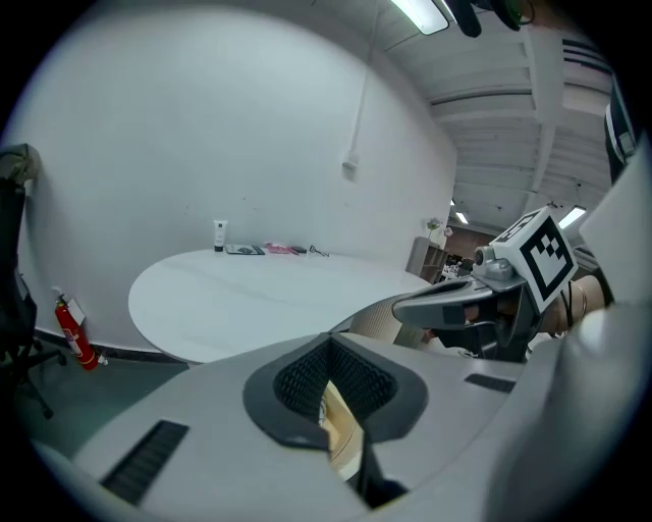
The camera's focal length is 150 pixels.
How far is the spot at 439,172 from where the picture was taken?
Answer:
54.7 in
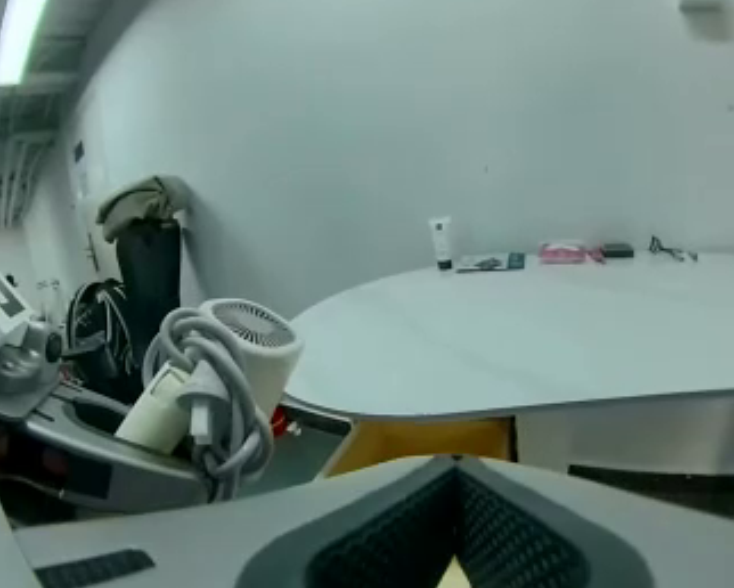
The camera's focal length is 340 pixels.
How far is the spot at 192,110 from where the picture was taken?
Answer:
52.9 in
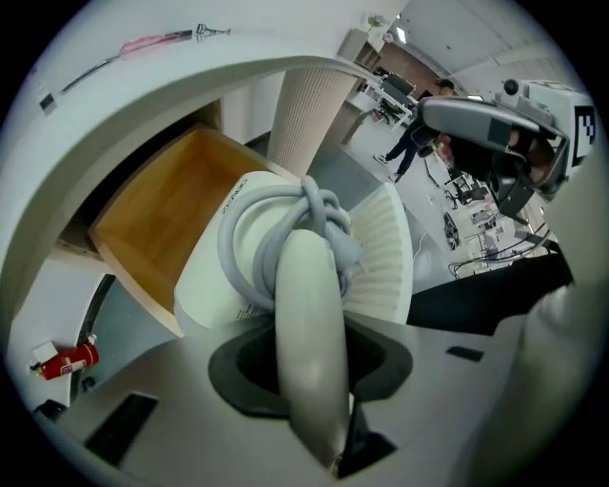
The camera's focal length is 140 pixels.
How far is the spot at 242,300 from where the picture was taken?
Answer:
3.3 in
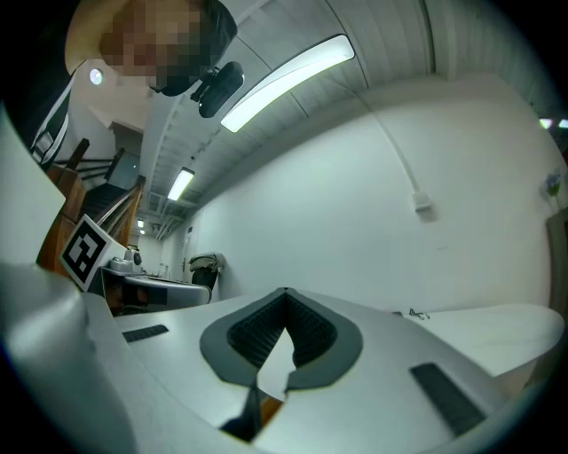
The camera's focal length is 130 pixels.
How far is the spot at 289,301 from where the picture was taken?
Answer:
3.7 in
